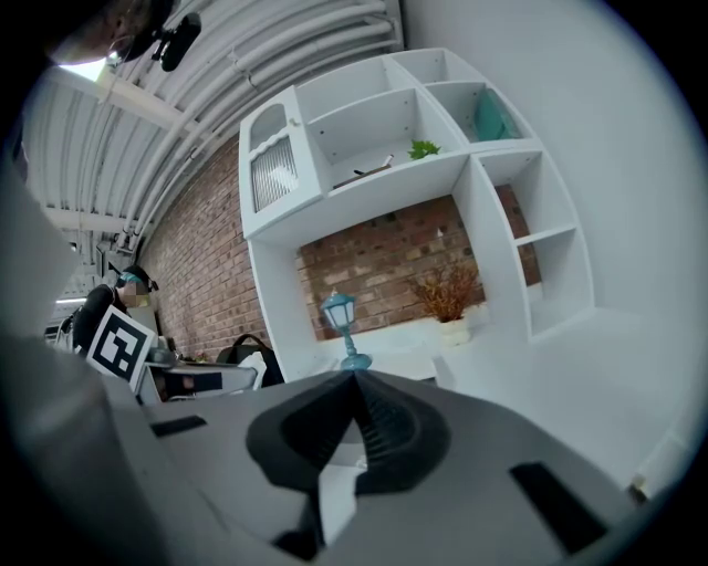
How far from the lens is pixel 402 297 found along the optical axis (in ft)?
2.19

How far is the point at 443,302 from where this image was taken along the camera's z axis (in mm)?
423

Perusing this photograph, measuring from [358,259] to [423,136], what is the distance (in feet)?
1.82

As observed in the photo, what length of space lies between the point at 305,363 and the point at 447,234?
74.5 cm

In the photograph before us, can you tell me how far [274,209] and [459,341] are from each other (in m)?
0.67

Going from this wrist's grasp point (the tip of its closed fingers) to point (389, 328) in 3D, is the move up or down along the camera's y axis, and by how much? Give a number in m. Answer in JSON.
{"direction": "down", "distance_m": 0.119}

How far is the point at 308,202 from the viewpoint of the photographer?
16.21 inches

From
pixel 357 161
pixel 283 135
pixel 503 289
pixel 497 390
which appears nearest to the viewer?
pixel 497 390

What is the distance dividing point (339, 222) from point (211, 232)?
1040mm

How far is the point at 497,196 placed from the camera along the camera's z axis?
30.6 cm

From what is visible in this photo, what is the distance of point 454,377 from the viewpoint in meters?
0.31

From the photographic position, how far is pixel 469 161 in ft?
1.10

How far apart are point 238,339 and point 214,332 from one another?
62.9 cm

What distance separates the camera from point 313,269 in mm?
755

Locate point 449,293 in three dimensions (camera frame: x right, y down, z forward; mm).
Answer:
(252, 27, 416)

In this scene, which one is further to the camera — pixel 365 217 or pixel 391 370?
pixel 365 217

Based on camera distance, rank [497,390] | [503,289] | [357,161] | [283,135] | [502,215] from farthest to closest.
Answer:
[357,161], [283,135], [503,289], [502,215], [497,390]

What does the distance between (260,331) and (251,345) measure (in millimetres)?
314

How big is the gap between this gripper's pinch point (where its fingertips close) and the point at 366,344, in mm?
557

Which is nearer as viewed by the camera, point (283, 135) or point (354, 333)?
point (283, 135)

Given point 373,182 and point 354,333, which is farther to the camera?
point 354,333

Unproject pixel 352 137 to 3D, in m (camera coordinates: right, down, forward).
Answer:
(-0.015, -0.565, 0.526)

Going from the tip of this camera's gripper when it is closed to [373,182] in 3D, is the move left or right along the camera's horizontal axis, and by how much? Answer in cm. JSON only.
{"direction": "right", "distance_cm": 5.2}

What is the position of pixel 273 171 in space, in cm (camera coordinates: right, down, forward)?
(-26.3, -35.8, 44.5)

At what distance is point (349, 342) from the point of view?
0.37 m

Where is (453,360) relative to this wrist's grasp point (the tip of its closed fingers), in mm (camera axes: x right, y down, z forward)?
(259, 149, 271)

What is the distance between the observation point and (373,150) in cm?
60.9
